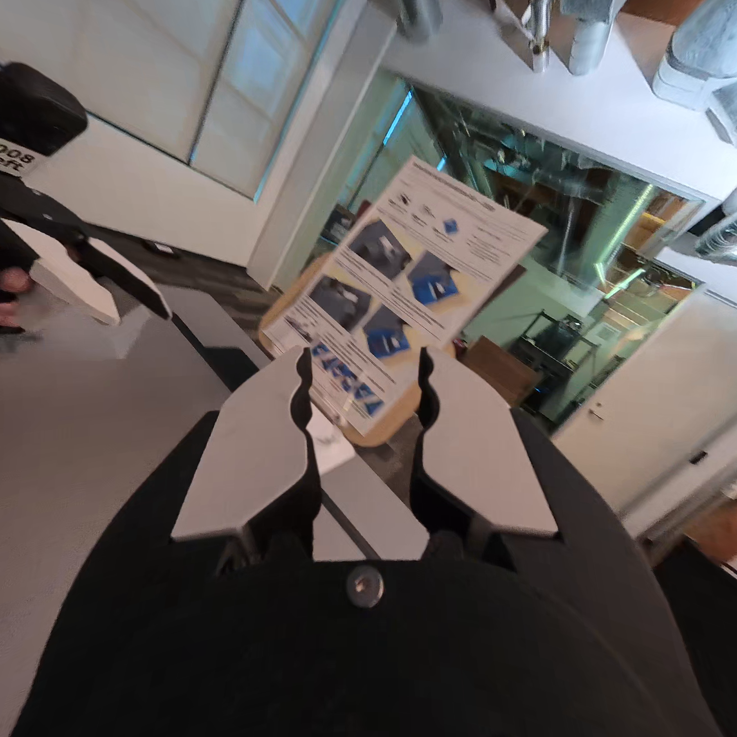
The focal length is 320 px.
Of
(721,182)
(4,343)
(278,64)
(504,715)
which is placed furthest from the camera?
(278,64)

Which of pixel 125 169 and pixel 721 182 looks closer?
pixel 721 182

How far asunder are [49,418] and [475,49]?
3600 millimetres

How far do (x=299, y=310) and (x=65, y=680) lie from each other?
58.8 cm

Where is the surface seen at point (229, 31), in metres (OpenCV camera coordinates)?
(-1.037, -2.524, 2.354)

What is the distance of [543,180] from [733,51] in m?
2.331

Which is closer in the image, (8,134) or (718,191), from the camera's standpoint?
(8,134)

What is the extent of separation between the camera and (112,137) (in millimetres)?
2207

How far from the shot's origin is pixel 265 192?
328.8cm

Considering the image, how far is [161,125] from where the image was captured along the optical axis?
2403 millimetres

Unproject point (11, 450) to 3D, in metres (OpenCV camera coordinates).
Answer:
(-0.399, 0.092, 0.356)

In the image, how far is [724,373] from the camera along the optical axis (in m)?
2.917

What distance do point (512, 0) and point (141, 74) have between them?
2777mm

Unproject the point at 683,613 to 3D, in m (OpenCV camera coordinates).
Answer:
(0.591, 0.458, 0.590)

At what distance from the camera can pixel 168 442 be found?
1.551ft

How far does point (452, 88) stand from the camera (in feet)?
8.569

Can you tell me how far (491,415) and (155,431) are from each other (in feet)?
1.744

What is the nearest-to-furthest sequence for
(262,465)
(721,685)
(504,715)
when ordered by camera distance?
(504,715), (262,465), (721,685)

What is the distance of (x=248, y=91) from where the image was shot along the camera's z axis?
8.766ft

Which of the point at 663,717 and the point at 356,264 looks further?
the point at 356,264

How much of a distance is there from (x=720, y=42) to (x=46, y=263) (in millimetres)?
2887

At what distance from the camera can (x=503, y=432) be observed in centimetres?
8.4

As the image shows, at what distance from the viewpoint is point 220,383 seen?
64.8 centimetres
